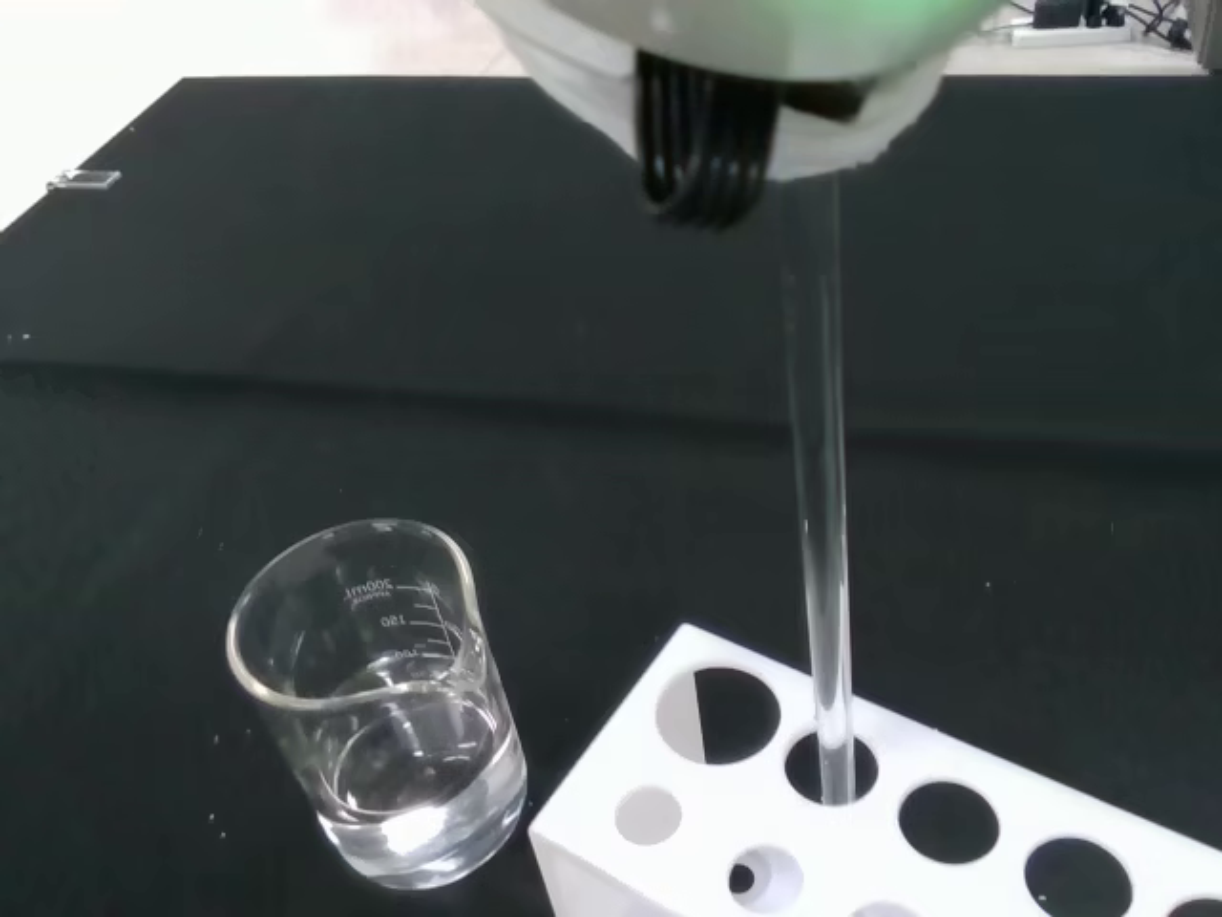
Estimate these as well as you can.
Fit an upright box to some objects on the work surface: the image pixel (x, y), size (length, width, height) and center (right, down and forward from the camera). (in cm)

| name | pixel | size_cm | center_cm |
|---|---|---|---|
| glass beaker | [361, 648] | [6.6, 6.5, 9.8] | [-6.5, 7.7, 35.1] |

